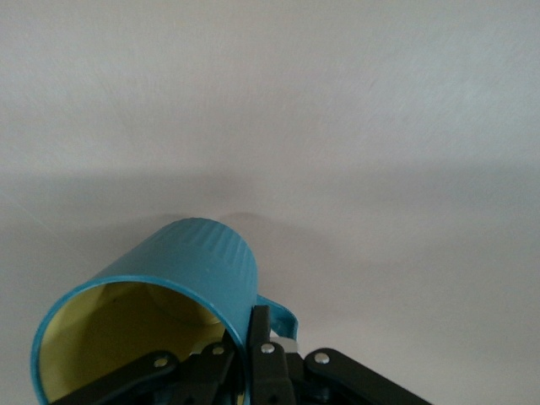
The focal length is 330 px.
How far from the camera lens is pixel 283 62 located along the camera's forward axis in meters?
0.227

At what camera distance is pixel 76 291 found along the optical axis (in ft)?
0.379

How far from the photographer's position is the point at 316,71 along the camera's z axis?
22.8cm

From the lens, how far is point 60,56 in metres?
0.229

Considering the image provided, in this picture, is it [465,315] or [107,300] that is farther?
[465,315]

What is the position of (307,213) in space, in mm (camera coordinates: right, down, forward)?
(27, 8, 248)

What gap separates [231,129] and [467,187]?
0.179 metres

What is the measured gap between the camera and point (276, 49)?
225 millimetres

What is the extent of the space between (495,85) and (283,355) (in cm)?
23.3

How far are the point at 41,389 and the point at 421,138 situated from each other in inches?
9.97

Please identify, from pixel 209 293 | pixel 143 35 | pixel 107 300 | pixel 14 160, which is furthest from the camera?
pixel 14 160

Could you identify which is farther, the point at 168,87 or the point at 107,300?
the point at 168,87

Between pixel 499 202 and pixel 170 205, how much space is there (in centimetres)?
24.8

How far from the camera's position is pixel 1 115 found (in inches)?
9.43

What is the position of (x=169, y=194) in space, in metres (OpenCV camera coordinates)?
(-0.078, -0.007, 0.247)

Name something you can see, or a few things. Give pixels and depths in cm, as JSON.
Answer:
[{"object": "cup", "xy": [159, 295], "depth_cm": 20.7}]

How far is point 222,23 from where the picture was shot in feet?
0.727

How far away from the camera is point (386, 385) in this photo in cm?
9.5
